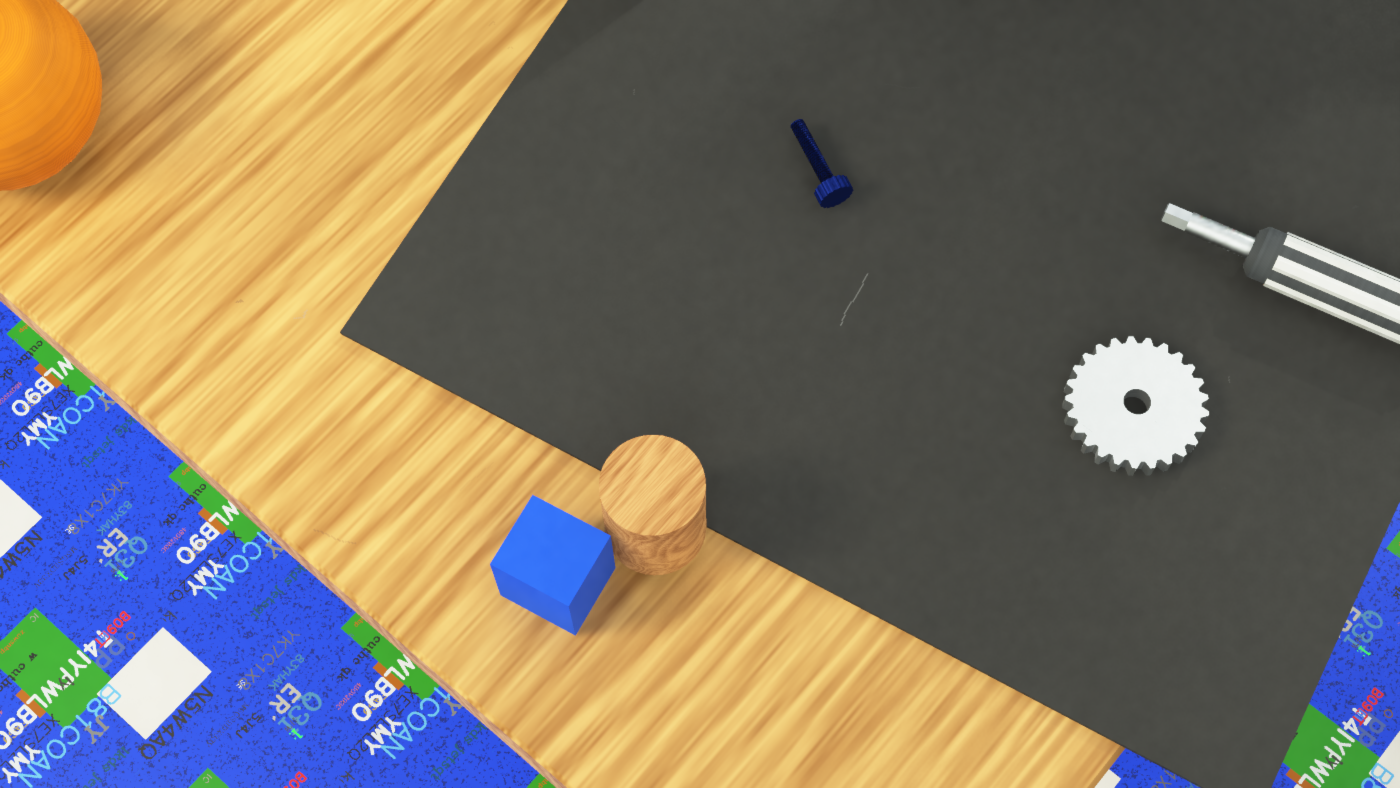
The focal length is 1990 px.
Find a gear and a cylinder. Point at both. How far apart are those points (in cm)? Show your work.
Gear: at (1126, 429), depth ~ 73.7 cm
Cylinder: at (654, 504), depth ~ 68.7 cm
Difference across the image ~ 17.5 cm
Depth difference = 73.7 - 68.7 = 5.0 cm
Distance = sqrt(difference across the image**2 + depth difference**2) = sqrt(17.5**2 + 5.0**2) = 18.2 cm
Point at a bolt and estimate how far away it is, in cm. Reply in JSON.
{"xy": [830, 183], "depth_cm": 77.0}
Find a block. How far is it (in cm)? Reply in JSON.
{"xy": [553, 564], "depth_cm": 69.0}
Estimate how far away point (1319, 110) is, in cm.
79.8
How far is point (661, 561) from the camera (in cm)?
71.1
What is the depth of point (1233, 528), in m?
0.73
